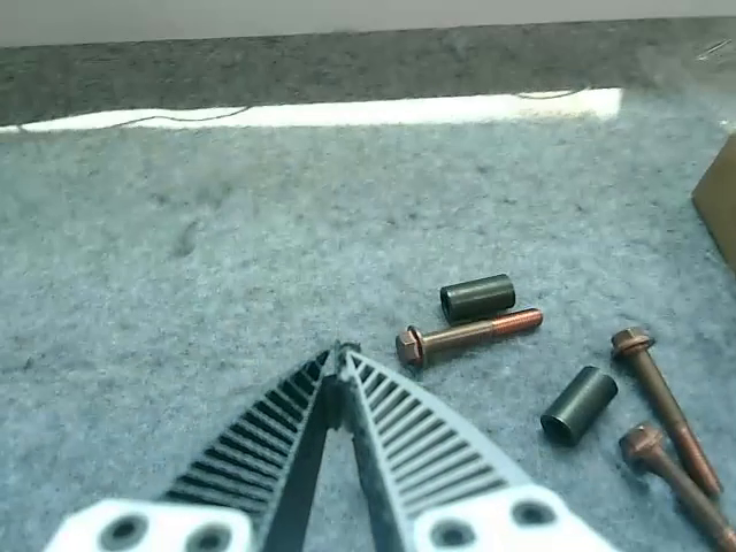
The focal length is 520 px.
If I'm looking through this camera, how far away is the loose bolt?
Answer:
25.0 centimetres.
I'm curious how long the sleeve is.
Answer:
3.7 centimetres.
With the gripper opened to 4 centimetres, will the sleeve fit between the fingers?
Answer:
Yes.
